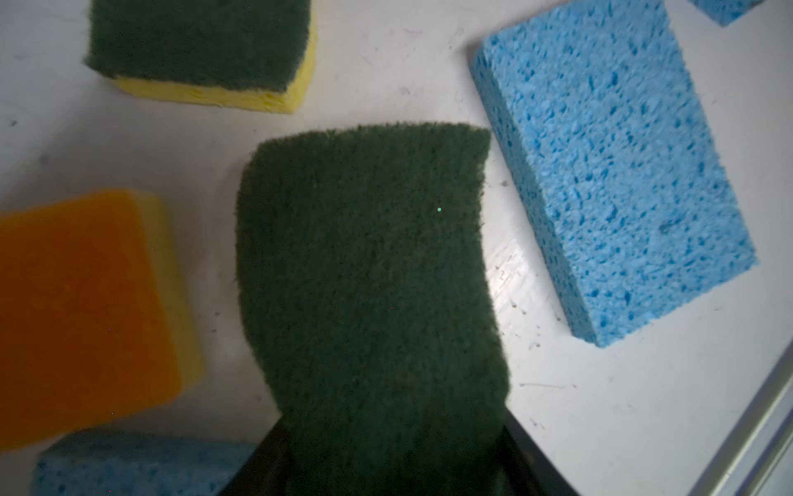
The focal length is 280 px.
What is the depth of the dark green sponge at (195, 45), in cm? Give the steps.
Real span ≈ 6.7 cm
Edge pixels: (89, 45), (307, 45)
Span in the image = 307 - 89 = 218 px
Depth = focal length * real span / span in the image = 280 * 6.7 / 218 = 8.6 cm
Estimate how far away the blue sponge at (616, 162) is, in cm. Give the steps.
Real span ≈ 7.7 cm
Edge pixels: (521, 200), (708, 127)
Span in the image = sqrt((708 - 521)^2 + (200 - 127)^2) = 201 px
Depth = focal length * real span / span in the image = 280 * 7.7 / 201 = 10.7 cm
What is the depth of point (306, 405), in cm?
6.6
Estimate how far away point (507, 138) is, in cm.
11.2
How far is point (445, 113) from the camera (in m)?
0.119
